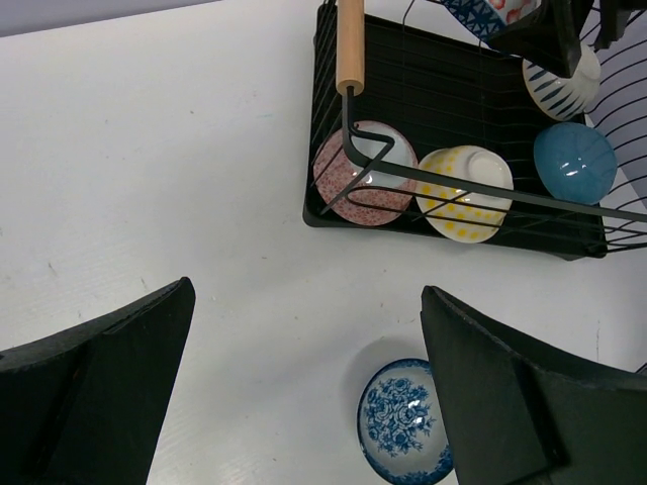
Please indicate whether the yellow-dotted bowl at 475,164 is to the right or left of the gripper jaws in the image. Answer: right
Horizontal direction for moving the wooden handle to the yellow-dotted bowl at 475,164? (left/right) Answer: right
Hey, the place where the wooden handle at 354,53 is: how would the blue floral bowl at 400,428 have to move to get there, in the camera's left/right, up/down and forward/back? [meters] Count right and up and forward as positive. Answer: (-0.064, +0.325, -0.167)
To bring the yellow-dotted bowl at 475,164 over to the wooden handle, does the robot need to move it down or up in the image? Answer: up
